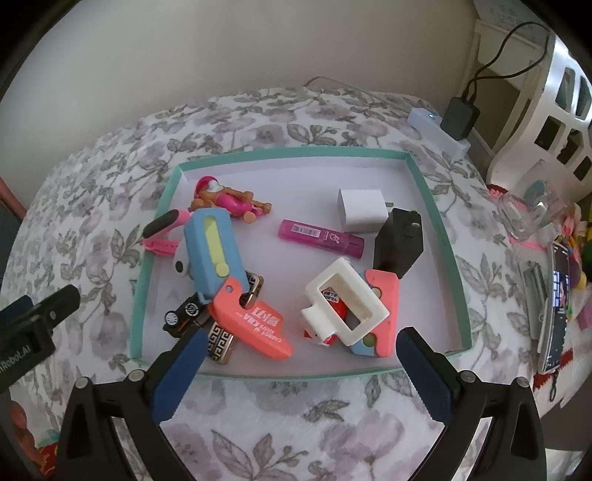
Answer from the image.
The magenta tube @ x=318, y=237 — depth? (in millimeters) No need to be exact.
203 millimeters
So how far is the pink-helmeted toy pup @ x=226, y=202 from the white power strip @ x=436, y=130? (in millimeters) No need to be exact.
336 millimeters
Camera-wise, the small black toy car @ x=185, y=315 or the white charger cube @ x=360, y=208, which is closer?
The small black toy car
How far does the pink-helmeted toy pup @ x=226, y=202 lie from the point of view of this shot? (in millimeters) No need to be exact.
193 millimeters
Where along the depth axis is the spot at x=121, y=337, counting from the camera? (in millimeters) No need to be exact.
178 millimeters
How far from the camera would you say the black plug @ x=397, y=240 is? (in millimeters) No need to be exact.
157 millimeters
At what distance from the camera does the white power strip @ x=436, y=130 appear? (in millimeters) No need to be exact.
273 millimeters
